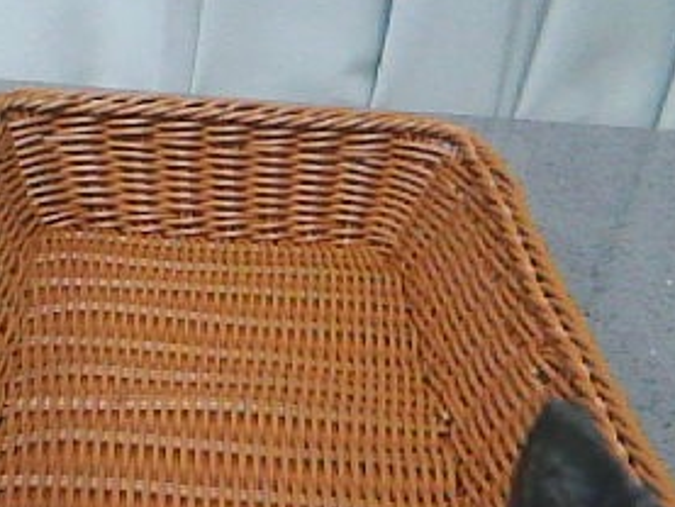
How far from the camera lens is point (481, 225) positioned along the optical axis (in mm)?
515

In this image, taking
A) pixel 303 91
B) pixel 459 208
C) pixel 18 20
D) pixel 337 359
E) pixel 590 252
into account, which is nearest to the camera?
pixel 337 359

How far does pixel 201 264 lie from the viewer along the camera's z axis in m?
0.546

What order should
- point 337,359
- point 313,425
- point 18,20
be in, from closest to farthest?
point 313,425 < point 337,359 < point 18,20

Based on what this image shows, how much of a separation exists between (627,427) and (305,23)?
0.406 m

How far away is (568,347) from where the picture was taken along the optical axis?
0.429 m

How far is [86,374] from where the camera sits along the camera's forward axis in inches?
18.07

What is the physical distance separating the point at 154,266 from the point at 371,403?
12.6 cm

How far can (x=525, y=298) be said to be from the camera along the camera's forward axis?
0.463 m

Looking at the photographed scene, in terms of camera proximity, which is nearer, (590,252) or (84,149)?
(84,149)

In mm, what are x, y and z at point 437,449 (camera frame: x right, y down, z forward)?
(37, 74, 457)

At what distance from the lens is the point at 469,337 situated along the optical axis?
0.484m

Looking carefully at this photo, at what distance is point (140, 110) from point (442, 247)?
15.1cm

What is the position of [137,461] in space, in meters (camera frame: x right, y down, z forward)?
(-0.071, 0.074, 0.420)

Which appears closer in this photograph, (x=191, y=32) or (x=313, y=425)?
(x=313, y=425)

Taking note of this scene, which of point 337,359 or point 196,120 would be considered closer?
point 337,359

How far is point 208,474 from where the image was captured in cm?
42.1

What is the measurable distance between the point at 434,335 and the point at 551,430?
39.9 centimetres

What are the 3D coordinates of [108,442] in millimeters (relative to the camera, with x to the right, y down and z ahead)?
(-82, 68, 425)

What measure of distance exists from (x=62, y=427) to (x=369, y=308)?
0.529 ft

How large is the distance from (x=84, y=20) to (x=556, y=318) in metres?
0.392

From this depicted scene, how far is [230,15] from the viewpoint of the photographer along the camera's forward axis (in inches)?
28.39

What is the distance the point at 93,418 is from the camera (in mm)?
436
